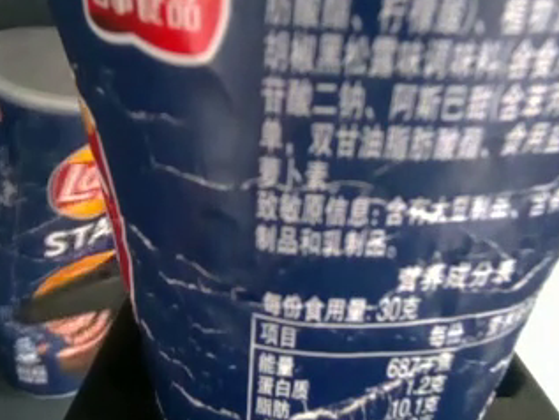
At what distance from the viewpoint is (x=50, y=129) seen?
0.728 ft

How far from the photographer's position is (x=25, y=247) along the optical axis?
25.6 centimetres

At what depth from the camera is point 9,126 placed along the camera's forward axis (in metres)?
0.221

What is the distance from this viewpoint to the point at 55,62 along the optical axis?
234 mm

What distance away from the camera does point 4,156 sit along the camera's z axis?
0.229 metres

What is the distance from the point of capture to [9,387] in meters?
0.322

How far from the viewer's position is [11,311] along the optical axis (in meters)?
0.282
